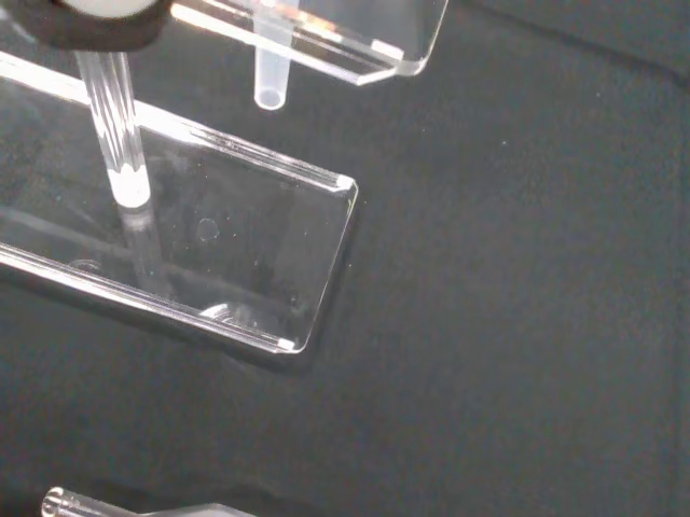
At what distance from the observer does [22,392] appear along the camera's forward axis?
0.270m

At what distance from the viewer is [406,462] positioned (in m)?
0.287

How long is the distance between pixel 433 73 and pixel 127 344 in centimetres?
22.4

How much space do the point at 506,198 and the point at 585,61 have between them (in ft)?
0.389

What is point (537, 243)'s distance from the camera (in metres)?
0.345

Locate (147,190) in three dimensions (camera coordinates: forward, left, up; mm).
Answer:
(302, 92, 32)

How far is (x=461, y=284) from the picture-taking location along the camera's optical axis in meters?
0.327

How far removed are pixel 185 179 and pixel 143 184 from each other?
0.091ft

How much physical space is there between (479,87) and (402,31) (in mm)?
253

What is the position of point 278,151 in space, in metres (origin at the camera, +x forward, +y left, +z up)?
(0.338, 0.036, 0.056)

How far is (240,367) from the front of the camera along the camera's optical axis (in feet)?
0.951

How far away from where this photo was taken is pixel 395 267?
12.76 inches

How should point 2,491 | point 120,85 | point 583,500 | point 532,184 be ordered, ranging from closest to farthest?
1. point 120,85
2. point 2,491
3. point 583,500
4. point 532,184

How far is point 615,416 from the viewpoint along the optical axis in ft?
1.032

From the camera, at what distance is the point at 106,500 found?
0.851ft

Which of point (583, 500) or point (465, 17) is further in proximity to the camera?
point (465, 17)

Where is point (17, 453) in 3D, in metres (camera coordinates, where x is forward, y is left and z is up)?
(0.260, 0.129, -0.076)

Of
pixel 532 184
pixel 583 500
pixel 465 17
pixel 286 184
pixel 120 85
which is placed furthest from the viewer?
pixel 465 17

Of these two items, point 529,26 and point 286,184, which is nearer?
point 286,184

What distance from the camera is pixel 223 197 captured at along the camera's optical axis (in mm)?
320

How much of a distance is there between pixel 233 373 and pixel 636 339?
200 millimetres

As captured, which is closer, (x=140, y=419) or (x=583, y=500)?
(x=140, y=419)

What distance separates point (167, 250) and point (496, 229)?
0.166m
